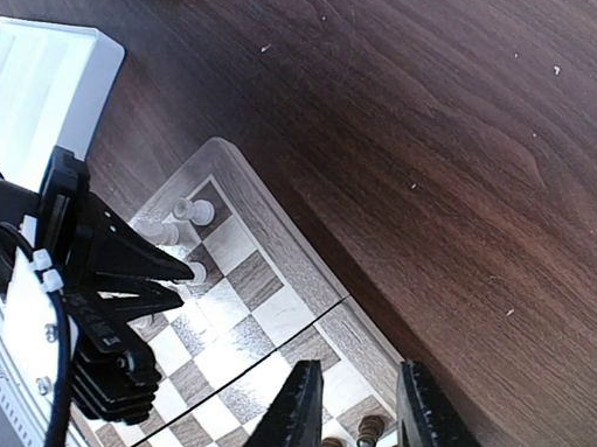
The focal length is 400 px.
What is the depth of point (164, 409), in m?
0.238
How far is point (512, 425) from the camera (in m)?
0.218
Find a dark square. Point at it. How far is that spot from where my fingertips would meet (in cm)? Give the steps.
Where the fingertips would meet: at (359, 380), depth ~ 9.2 cm
Dark square: at (255, 281), depth ~ 24.3 cm
Forward = object depth - fingertip depth = 24.3 - 9.2 = 15.1 cm
Right of the fingertips ~ -6.4 cm
Down from the fingertips ~ 1.8 cm
Total distance = sqrt(forward**2 + right**2 + down**2) = sqrt(15.1**2 + (-6.4)**2 + 1.8**2) = 16.5 cm
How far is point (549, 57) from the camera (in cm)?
25.9
